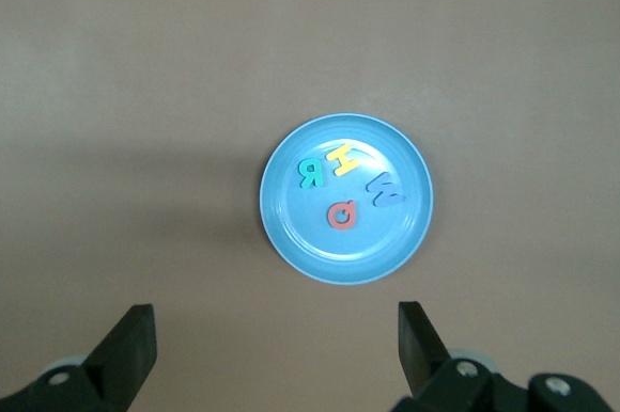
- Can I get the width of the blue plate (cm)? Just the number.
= 19.8
